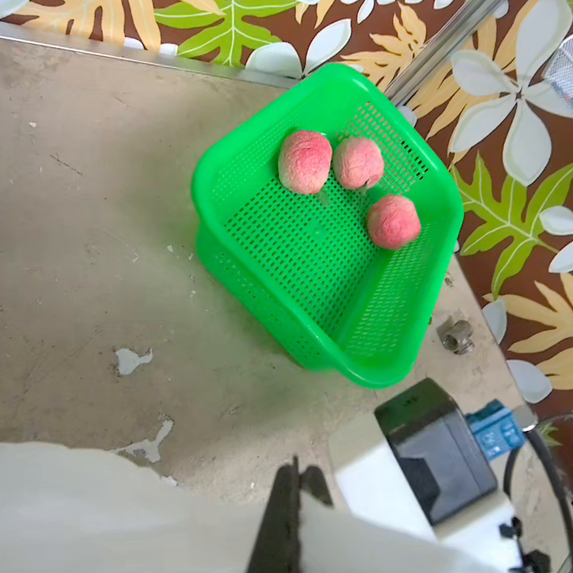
Teleop here, how wide is the green basket at <343, 298> so I can set the jaws?
(A) 21 inches
(B) 10 inches
(C) 5 inches
(D) 42 inches
Answer:
B
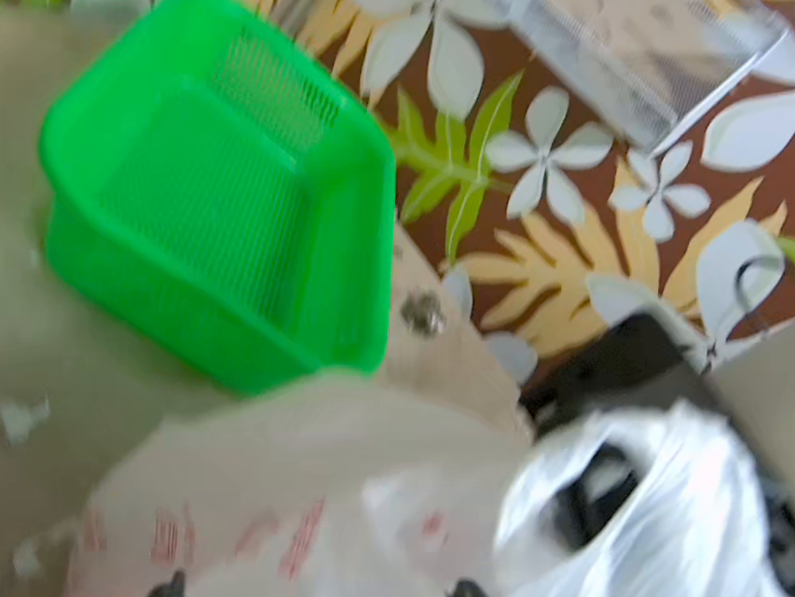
Teleop here, how wide is the basket at <221, 172> so I can set the jaws?
(A) 10 inches
(B) 7 inches
(C) 5 inches
Answer:
A
